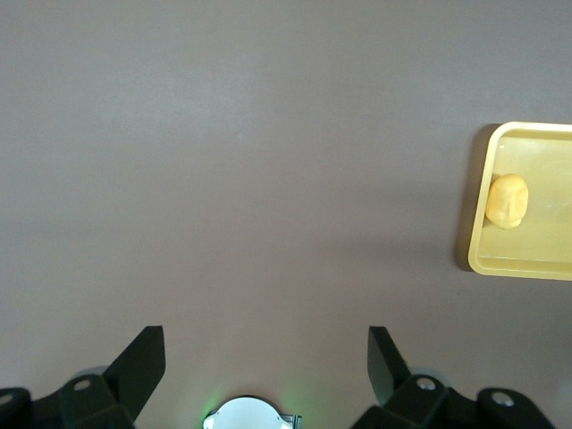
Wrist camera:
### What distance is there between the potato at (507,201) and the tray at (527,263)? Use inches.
The distance separating the potato at (507,201) and the tray at (527,263) is roughly 5.7 inches.

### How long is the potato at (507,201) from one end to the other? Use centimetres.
Taking its longest dimension, the potato at (507,201) measures about 9.1 centimetres.

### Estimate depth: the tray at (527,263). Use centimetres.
The estimated depth of the tray at (527,263) from the camera is 61.0 centimetres.

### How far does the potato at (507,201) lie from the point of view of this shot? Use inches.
The potato at (507,201) sits 21.6 inches from the camera.

